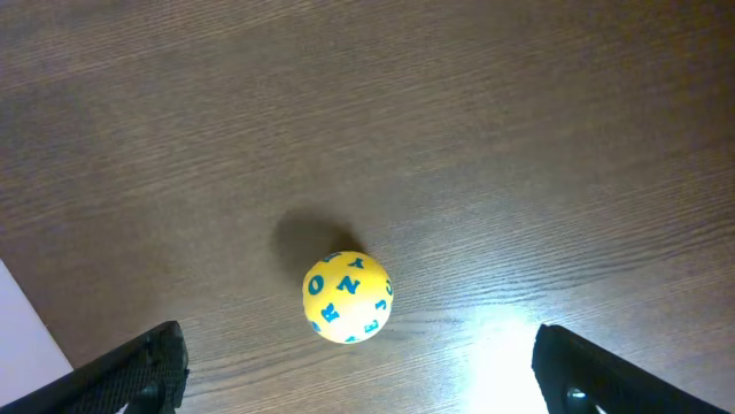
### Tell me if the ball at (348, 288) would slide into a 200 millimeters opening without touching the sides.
yes

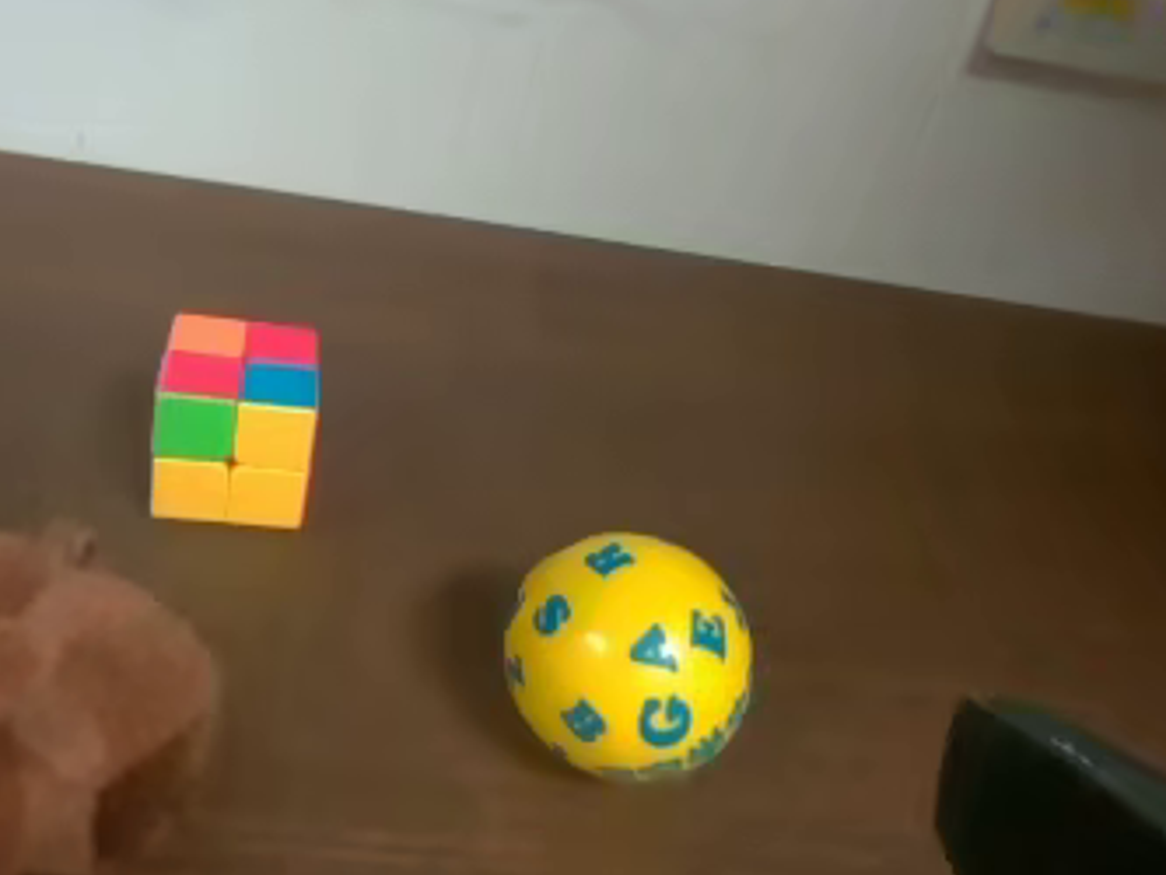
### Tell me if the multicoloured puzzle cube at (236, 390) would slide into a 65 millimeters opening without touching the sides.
yes

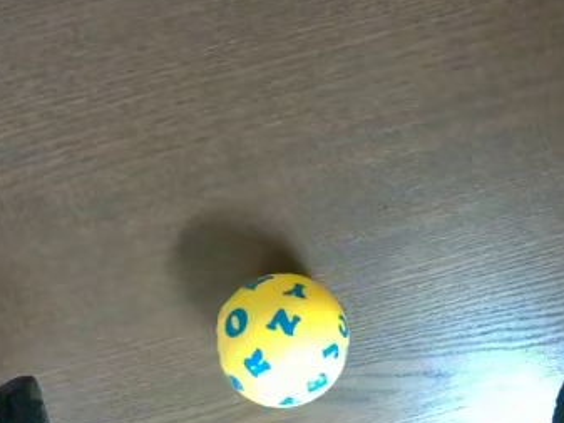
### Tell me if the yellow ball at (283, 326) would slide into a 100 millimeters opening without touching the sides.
yes

